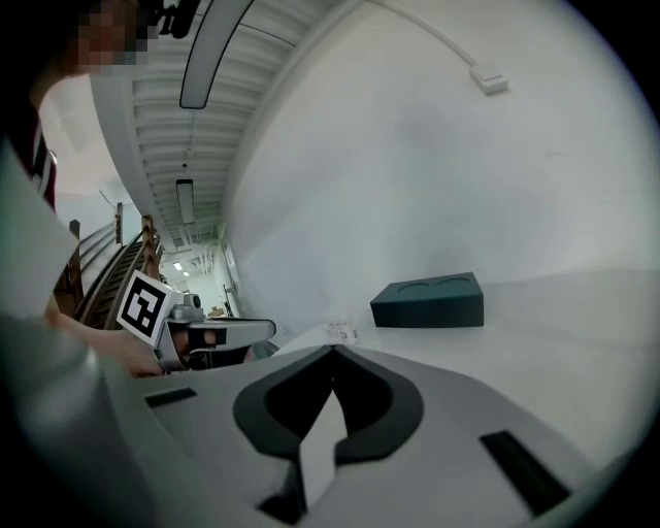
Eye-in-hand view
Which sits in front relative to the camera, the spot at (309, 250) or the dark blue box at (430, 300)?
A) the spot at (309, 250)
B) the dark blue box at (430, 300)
B
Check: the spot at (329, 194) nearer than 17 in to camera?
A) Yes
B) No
B
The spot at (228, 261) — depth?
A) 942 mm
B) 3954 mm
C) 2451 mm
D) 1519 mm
C
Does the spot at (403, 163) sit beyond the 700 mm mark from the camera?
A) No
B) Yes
A
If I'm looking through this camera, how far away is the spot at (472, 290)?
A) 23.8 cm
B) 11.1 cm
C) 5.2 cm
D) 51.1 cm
A
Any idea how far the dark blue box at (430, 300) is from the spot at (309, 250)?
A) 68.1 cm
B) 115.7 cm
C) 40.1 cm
A
